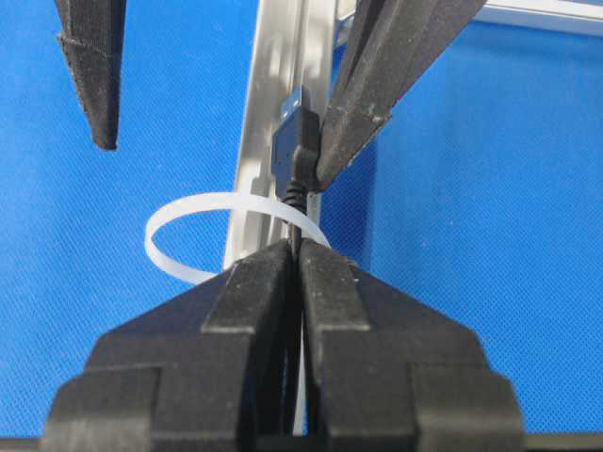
Let me know how far beyond point (477,380) point (82,143) sits along the viewing direction. (in inches)
The distance from the camera to point (82,143) exceeds that to point (477,380) by 7.0 inches.

Distance of point (68,291) relative to point (477,380) in inches?
The vector from point (477,380) to point (68,291) has a length of 7.3 inches.

What's the range from the camera to point (449,143) in inches?
Measured from the camera, point (449,143) is 10.1 inches away.

What's the camera depth reading for point (312,54) in inches?
From the lens, point (312,54) is about 9.4 inches away.

Need depth of point (68,291) from the camera. (in inches)
Point (68,291) sits 8.8 inches from the camera.

What's the distance to point (407,379) from the camera position in inches?
Looking through the camera, point (407,379) is about 2.8 inches away.

How far off is point (300,65) from whoever took this picture in inches?
From where the picture was taken, point (300,65) is about 9.4 inches away.

